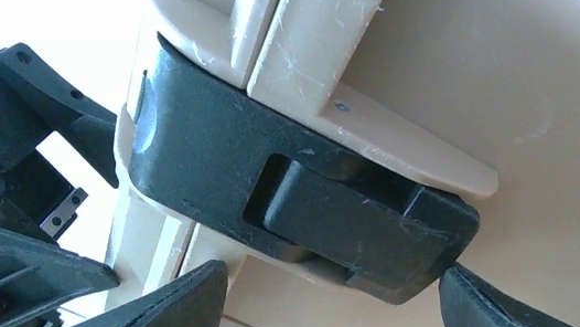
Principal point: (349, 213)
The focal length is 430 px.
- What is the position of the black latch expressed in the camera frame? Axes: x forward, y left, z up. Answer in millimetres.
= [119, 5, 1]
